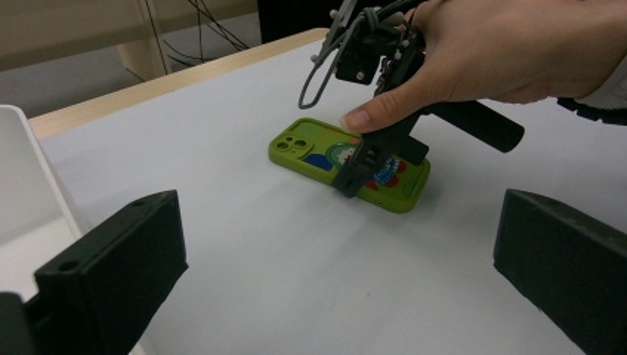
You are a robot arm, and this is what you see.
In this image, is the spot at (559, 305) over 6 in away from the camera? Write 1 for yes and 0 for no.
0

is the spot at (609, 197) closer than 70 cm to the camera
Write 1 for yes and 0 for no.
1

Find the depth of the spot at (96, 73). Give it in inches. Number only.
76.4

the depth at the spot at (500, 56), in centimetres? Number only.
17.8

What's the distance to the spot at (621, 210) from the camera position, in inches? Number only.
11.3

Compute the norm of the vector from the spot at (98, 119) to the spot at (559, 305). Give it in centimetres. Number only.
43.4

